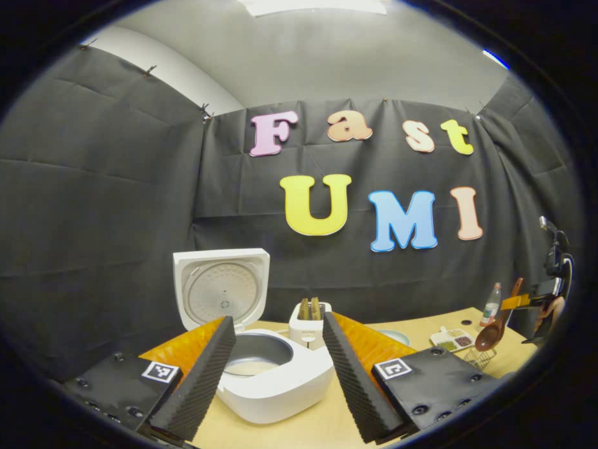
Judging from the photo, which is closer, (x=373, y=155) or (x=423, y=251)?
(x=423, y=251)

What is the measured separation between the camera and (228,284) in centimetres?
49.6

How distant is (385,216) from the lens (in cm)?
94.6

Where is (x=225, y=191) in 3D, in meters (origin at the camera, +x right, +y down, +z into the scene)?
(-0.420, -0.218, 1.115)

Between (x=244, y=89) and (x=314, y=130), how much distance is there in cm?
247.3

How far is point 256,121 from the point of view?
3.827ft

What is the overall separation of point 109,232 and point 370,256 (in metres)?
1.187

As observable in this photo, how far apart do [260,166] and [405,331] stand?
120.2cm

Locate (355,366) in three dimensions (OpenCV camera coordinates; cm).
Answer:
(3.0, 7.5, 7.2)

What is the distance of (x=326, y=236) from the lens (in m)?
0.984

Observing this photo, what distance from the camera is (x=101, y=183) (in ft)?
1.733

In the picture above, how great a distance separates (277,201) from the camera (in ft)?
3.435

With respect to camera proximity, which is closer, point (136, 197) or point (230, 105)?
point (136, 197)

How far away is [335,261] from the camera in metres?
0.960

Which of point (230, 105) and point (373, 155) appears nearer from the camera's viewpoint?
point (373, 155)

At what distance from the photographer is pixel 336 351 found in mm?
101

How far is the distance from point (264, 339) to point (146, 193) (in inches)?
35.56
